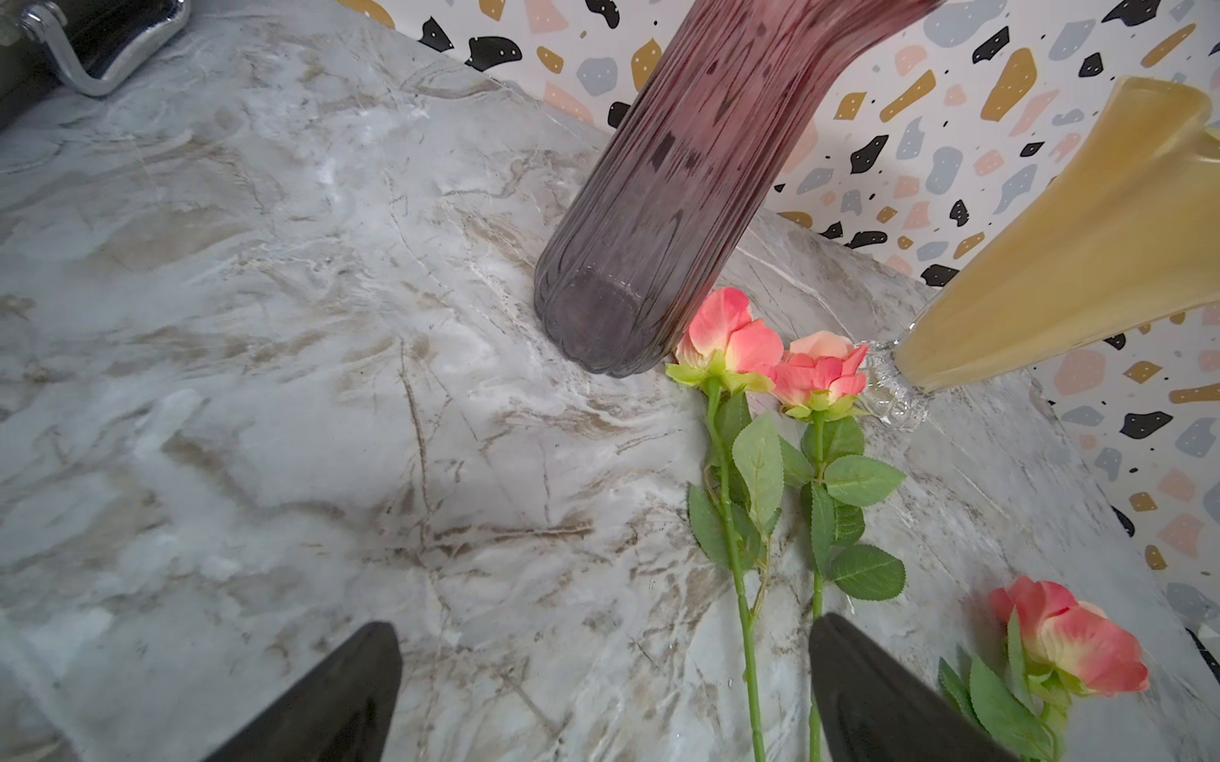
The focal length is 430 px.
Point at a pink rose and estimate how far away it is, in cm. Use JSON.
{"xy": [1069, 636], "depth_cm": 28.5}
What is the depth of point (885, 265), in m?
0.61
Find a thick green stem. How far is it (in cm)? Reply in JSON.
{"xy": [713, 385], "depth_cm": 28.8}
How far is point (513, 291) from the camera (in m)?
0.28
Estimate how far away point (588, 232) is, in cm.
21.9
